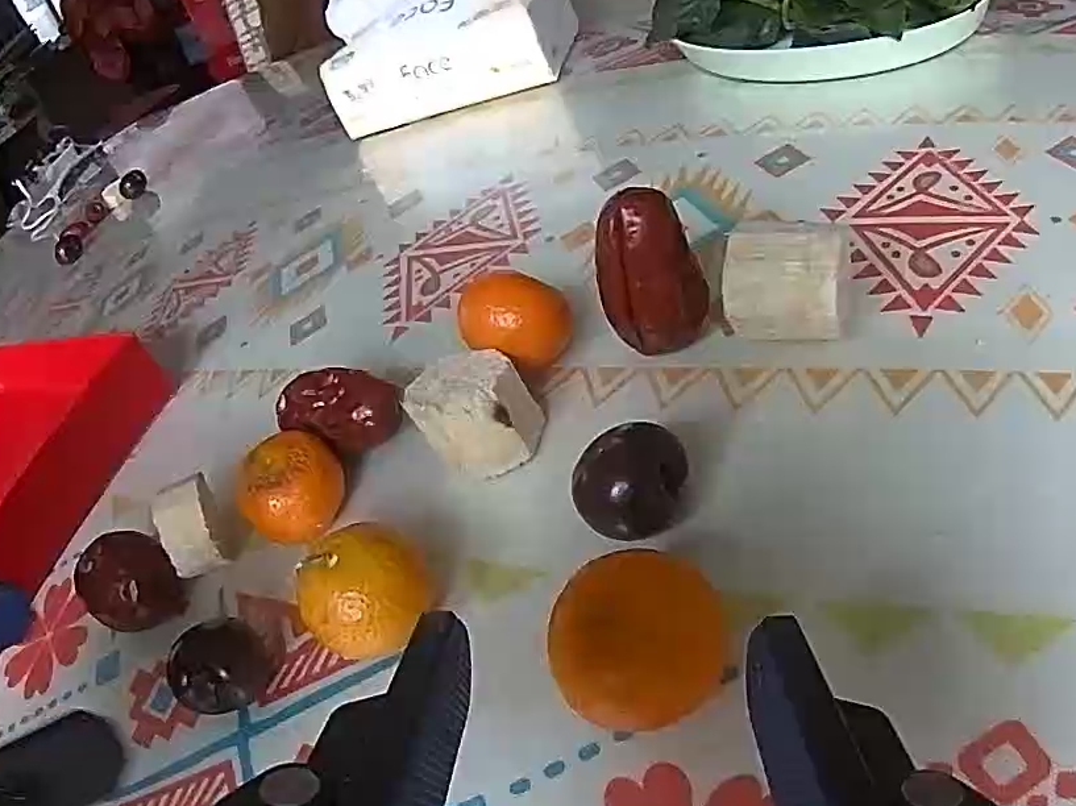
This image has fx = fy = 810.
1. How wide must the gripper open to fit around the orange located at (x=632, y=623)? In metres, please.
About 0.034 metres
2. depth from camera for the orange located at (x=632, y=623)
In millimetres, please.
About 143 millimetres
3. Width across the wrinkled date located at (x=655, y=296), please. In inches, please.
About 1.1 inches
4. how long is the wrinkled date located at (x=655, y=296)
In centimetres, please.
About 4.7 centimetres
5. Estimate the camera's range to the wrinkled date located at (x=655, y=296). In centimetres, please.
About 21.9 centimetres
